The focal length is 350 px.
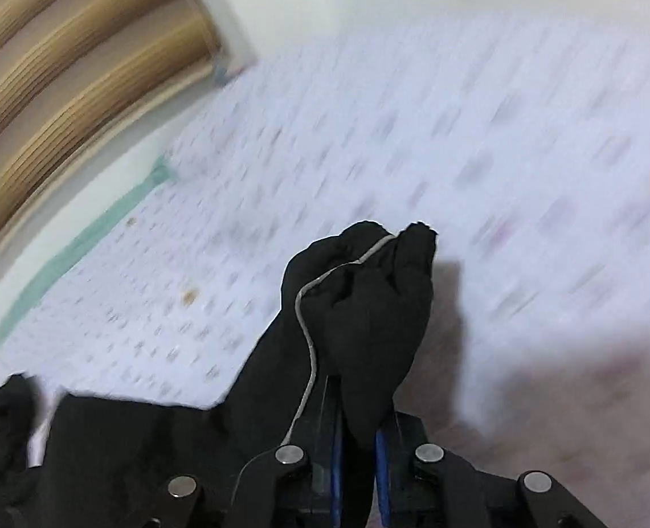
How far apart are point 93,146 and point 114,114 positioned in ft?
0.289

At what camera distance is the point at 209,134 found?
1.843ft

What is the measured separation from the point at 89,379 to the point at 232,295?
27.6 centimetres

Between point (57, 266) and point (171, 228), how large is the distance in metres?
0.438

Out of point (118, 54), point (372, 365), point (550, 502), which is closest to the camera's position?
point (550, 502)

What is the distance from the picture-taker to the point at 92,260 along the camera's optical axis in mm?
688

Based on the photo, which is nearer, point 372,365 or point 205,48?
point 372,365

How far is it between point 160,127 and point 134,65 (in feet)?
0.580

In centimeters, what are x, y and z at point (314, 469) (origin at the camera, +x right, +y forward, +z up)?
(-0.3, 6.6, -4.3)

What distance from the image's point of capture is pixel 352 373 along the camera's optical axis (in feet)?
0.350

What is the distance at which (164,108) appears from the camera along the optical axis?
72.3 centimetres

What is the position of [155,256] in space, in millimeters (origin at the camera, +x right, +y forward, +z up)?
(-294, 560, 18)

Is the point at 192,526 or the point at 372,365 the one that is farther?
the point at 372,365

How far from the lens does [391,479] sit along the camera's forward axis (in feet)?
0.202

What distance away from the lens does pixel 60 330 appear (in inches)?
22.22

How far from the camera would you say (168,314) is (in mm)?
407

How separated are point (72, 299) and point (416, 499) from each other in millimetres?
803

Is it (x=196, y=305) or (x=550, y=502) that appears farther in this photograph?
(x=196, y=305)

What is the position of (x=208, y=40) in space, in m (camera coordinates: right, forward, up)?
(-0.286, 0.678, 0.536)

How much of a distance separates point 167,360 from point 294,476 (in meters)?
0.332

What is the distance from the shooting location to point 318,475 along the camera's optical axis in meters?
0.064

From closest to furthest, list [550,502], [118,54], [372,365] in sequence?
1. [550,502]
2. [372,365]
3. [118,54]

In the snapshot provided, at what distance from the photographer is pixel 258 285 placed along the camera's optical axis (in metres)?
0.347
